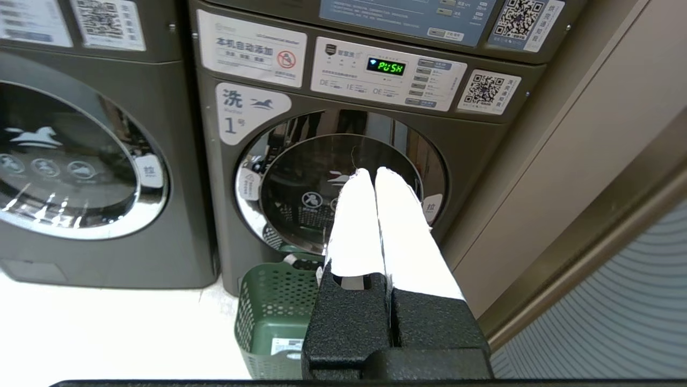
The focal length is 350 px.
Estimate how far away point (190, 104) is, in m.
0.770
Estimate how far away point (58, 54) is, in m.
0.634
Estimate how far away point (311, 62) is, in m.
0.639
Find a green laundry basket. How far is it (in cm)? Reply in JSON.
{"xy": [277, 294], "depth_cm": 114.8}
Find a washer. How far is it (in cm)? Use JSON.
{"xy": [330, 101], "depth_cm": 69.6}
